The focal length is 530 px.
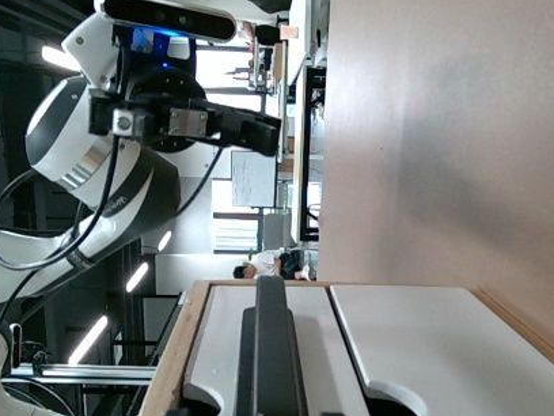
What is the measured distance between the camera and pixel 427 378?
0.232m

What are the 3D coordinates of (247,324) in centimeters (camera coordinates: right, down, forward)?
(-1.6, 6.2, 27.9)

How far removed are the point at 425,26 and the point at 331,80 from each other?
29.44 inches

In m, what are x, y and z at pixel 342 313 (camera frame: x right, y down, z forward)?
(0.039, 0.063, 0.310)

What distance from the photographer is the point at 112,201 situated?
1.767ft

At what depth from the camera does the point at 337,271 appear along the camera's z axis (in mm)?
1095

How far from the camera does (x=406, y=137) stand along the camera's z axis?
60.3 centimetres

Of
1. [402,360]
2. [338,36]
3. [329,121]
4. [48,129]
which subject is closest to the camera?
[402,360]

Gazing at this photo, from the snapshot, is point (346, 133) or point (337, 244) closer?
point (346, 133)

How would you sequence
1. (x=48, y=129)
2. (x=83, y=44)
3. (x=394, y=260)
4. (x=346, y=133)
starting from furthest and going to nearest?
(x=346, y=133)
(x=394, y=260)
(x=48, y=129)
(x=83, y=44)

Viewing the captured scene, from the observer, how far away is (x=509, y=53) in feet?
1.171

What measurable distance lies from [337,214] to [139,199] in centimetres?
64.2

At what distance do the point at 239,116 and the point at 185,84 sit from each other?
0.061 meters

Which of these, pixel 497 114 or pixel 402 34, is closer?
pixel 497 114

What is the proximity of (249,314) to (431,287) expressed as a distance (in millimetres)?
146

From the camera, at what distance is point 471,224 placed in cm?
40.5

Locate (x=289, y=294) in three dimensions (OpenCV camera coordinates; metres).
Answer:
(0.008, 0.056, 0.339)

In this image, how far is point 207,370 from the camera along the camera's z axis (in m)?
0.236

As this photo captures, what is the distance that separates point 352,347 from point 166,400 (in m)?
0.101

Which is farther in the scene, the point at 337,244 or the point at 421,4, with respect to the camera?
the point at 337,244

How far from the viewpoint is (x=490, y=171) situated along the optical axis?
1.238ft

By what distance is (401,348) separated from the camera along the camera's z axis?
0.263m

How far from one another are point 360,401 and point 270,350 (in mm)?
56
